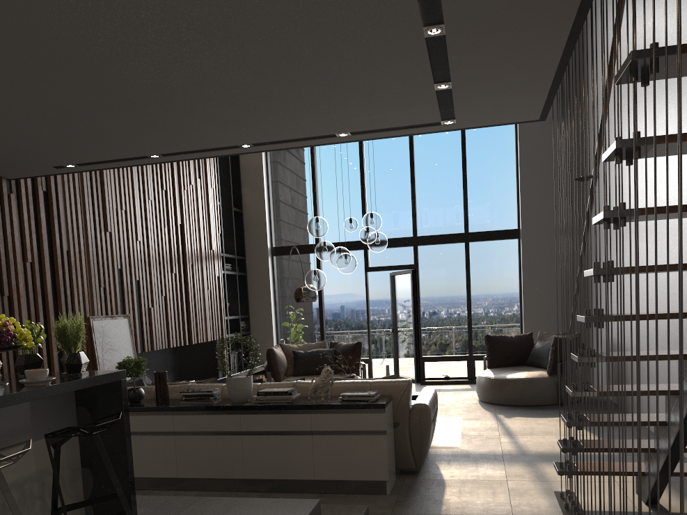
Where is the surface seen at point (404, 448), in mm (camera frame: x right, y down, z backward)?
(495, 1545, -4795)

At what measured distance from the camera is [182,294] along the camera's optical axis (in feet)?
26.5

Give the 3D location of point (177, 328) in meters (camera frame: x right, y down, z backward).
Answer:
(-2.16, 0.92, -7.89)

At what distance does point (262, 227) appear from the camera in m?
10.9

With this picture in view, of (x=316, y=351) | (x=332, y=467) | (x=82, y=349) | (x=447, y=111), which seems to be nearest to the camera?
(x=447, y=111)

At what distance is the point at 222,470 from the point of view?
4.64m

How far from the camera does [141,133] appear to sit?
4226 mm

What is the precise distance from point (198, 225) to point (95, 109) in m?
5.15

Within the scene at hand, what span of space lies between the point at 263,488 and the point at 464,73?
3.26 metres

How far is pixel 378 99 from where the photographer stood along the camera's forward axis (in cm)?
380

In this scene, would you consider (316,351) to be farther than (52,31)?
Yes

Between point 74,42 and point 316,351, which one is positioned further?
point 316,351

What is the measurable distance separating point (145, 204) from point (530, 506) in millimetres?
5531

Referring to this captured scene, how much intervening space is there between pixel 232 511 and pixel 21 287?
3.01 metres

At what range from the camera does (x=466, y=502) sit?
4.11 metres

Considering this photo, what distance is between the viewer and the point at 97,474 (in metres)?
3.25

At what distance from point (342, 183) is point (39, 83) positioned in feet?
25.7

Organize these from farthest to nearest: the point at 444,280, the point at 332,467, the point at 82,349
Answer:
the point at 444,280
the point at 82,349
the point at 332,467

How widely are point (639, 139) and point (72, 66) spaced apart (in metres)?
2.53

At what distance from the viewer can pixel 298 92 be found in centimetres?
360

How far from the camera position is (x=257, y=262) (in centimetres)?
1090

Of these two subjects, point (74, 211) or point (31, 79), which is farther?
point (74, 211)

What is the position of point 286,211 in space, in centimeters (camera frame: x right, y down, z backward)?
(-102, -81, -1113)
